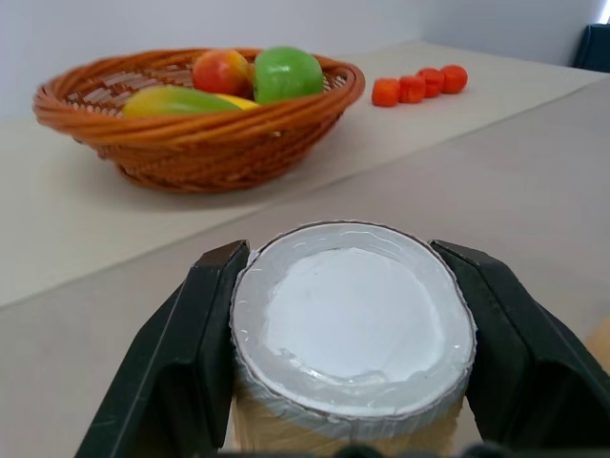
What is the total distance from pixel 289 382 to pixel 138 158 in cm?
24.7

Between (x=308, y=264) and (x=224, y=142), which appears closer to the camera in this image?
(x=308, y=264)

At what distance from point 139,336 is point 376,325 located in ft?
0.137

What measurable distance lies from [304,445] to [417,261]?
42 mm

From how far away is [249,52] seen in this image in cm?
44.6

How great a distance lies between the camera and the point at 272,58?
358 millimetres

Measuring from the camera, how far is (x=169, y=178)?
11.30 inches

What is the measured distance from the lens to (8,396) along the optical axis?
166 mm

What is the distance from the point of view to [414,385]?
0.202 ft

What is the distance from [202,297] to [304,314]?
1.9 cm

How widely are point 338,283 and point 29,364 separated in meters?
0.182

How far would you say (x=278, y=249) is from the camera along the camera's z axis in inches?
3.34

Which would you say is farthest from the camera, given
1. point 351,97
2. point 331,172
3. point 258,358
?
point 331,172

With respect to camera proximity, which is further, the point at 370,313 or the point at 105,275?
the point at 105,275

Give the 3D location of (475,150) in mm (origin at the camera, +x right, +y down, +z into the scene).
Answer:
(169, -79, 373)

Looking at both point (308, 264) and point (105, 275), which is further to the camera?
point (105, 275)

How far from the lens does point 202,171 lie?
27.5cm

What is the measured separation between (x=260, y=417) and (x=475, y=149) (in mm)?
375

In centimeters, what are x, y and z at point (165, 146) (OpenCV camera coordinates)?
(-9.2, -5.4, 24.3)

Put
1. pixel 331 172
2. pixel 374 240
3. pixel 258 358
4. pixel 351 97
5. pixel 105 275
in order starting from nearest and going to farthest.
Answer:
pixel 258 358
pixel 374 240
pixel 105 275
pixel 351 97
pixel 331 172

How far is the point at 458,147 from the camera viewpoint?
1.237 feet

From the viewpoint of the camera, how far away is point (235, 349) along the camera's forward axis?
6.6 centimetres

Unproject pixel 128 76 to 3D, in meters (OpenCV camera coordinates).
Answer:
(-0.184, -0.158, 0.384)
